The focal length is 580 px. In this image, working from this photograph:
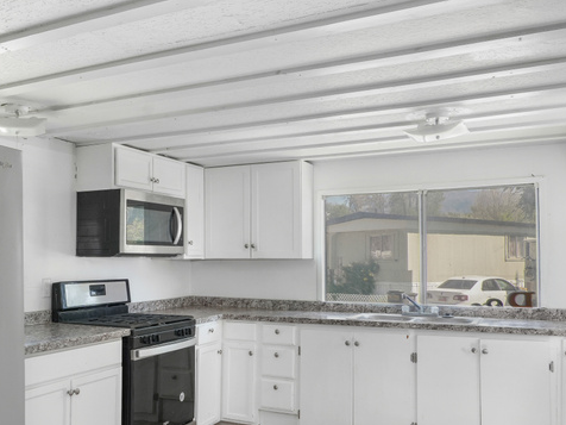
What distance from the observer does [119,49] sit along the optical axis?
2.40 metres

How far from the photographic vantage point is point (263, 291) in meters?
5.24

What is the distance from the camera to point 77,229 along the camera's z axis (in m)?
3.98

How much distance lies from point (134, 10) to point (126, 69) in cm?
59

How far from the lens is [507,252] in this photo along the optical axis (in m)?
4.65

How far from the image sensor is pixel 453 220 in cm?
481

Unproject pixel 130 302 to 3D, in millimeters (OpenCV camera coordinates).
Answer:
(-1214, 714, 4438)

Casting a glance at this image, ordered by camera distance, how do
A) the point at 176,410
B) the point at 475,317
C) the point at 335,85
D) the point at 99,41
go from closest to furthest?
the point at 99,41
the point at 335,85
the point at 176,410
the point at 475,317

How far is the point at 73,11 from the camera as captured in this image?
6.63ft

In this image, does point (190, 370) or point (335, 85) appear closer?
point (335, 85)

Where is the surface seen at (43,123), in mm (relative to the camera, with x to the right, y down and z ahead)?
(-1293, -479, 3052)

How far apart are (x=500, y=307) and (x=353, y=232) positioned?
4.11ft

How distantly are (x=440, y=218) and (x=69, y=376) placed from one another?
124 inches

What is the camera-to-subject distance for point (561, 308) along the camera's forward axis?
4452 millimetres

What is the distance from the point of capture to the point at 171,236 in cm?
445

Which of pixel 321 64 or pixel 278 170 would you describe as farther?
pixel 278 170

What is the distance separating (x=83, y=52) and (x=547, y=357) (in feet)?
10.8

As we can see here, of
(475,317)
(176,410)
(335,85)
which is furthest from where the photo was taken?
(475,317)

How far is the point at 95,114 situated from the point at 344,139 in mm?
1724

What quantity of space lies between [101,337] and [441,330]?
230 cm

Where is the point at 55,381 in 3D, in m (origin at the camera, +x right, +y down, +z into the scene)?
(-1.18, 0.87, 2.80)

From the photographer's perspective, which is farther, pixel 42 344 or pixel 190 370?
pixel 190 370

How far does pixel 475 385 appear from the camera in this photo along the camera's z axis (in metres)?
4.03
